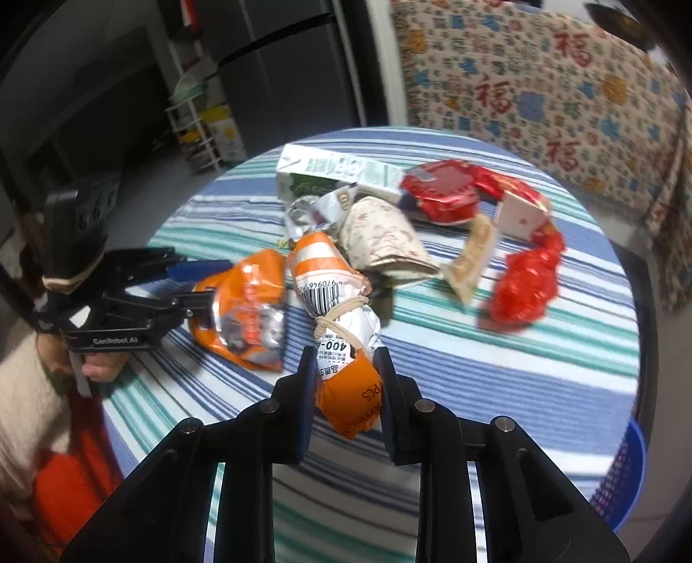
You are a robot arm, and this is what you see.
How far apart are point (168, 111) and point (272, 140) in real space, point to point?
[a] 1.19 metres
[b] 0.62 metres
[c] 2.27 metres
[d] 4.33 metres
a
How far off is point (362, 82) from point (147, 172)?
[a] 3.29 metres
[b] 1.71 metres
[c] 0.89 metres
a
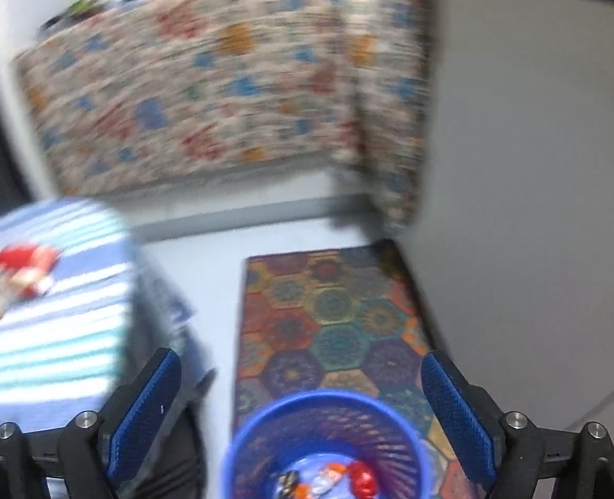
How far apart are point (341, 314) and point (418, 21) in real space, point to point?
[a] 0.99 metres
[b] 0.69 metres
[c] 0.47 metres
b
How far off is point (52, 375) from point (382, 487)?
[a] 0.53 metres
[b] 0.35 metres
a
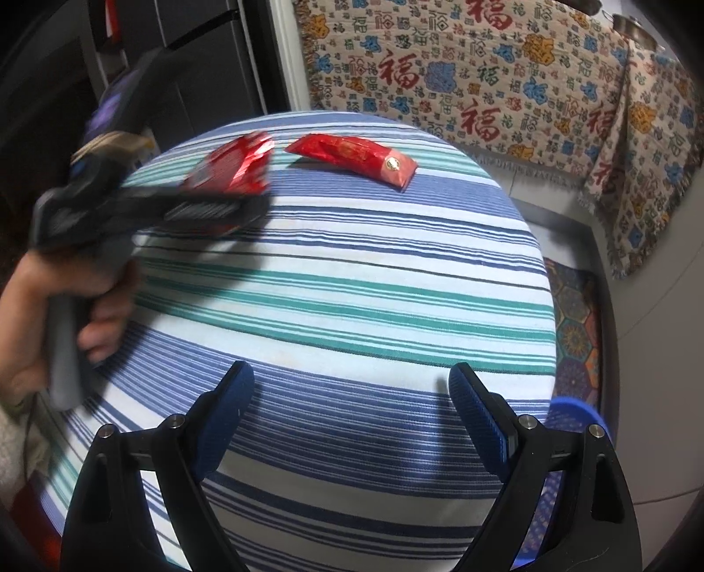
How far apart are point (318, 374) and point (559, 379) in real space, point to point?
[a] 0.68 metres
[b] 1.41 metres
a
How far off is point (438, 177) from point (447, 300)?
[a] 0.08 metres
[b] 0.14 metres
b
